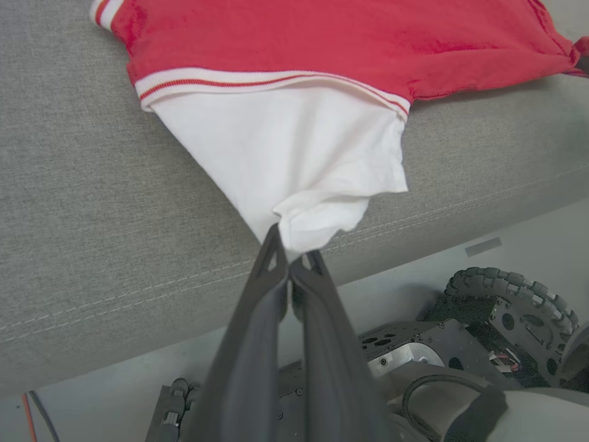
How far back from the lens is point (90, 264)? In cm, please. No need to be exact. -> 16 cm
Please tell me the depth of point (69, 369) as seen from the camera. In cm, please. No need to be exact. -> 17 cm
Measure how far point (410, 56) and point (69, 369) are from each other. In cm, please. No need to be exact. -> 31 cm
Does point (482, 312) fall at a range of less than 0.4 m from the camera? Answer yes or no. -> no
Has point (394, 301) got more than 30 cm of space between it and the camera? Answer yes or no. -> yes
